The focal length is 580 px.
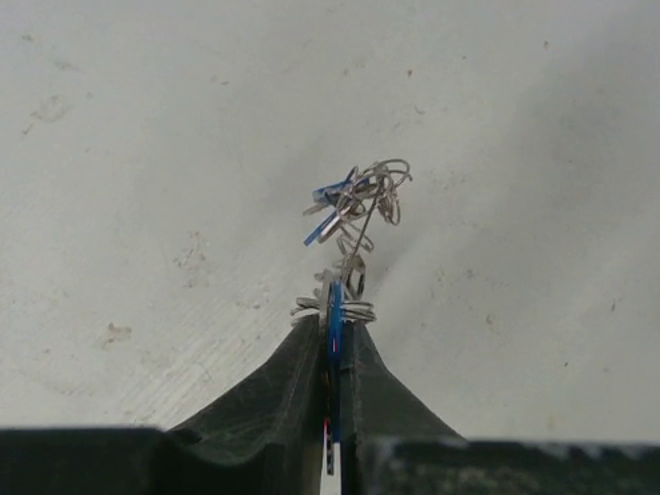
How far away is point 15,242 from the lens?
389mm

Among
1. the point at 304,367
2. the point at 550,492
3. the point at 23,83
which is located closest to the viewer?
the point at 550,492

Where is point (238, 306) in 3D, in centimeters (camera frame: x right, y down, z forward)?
(-6.1, 3.9, 38.6)

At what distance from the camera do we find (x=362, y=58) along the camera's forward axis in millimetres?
418

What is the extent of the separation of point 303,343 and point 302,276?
0.270m

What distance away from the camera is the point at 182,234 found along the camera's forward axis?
1.290 ft

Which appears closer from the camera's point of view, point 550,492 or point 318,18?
point 550,492

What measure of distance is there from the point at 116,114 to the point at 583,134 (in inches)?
13.05

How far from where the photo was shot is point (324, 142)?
407mm

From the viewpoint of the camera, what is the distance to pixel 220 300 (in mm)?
387

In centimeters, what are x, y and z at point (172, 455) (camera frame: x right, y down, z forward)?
(-1.1, 1.4, 3.9)

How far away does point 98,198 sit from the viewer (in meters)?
0.395

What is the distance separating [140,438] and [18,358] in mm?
396

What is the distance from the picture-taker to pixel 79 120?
0.404 m

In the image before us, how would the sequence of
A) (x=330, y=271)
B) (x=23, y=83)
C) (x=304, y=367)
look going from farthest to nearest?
(x=23, y=83) → (x=330, y=271) → (x=304, y=367)

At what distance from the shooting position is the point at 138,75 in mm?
411

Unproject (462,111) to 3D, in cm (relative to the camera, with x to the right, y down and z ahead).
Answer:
(9.5, -9.8, 41.3)

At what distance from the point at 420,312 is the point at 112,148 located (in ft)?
0.780

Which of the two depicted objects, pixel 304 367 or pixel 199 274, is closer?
pixel 304 367

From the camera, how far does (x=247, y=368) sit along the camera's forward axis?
380 mm

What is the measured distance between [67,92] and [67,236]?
0.331 feet

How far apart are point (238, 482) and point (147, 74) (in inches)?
16.15

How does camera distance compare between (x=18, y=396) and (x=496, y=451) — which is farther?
(x=18, y=396)
